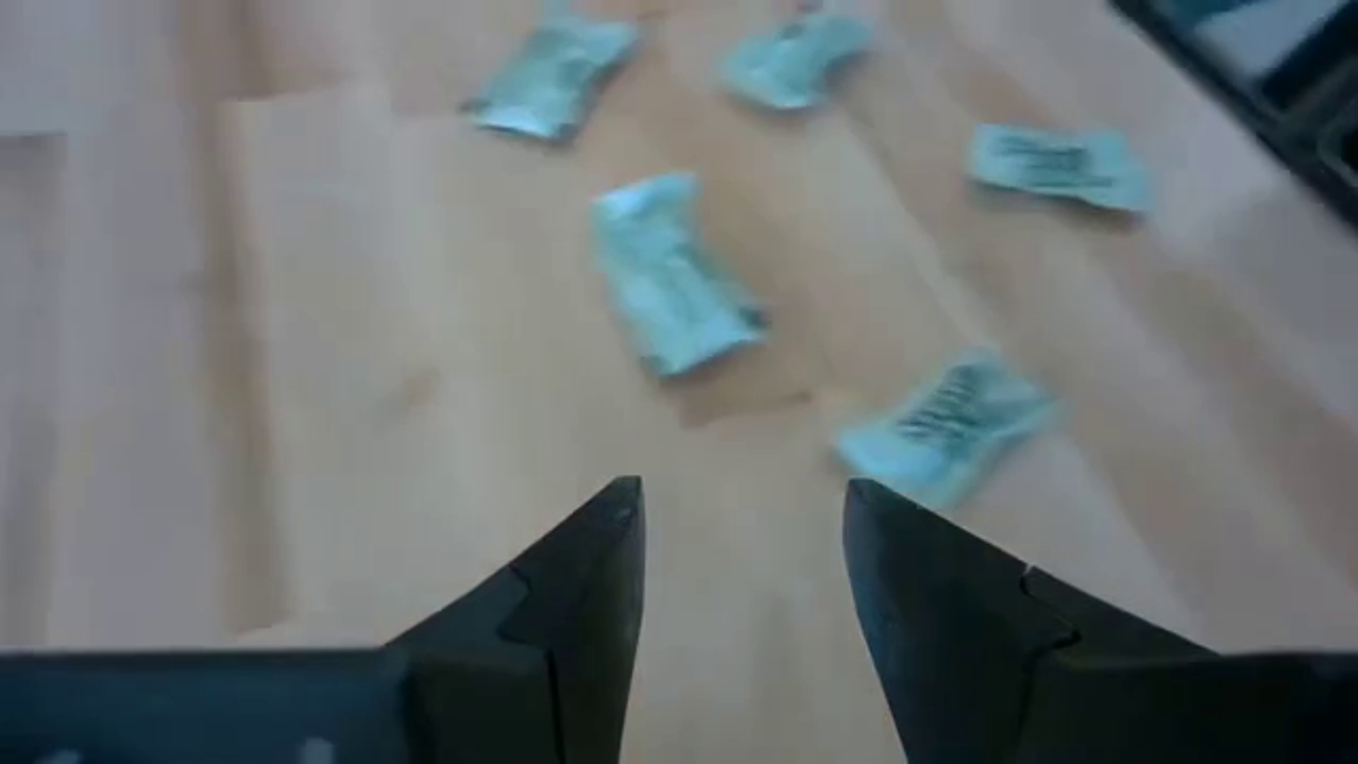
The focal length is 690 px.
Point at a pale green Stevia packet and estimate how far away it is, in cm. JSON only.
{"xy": [690, 310], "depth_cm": 16.8}
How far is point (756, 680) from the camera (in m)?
0.14
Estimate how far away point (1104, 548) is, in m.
0.16
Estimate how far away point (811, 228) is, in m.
0.20
